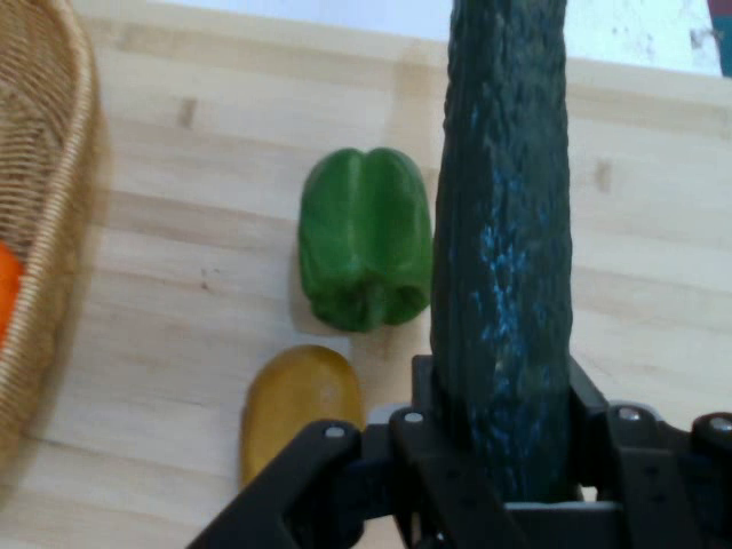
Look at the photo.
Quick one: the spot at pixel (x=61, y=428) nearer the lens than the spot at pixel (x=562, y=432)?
no
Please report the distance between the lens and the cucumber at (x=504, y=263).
14.5 centimetres
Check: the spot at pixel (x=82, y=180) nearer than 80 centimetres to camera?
yes
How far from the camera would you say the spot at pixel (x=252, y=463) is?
29.0 centimetres
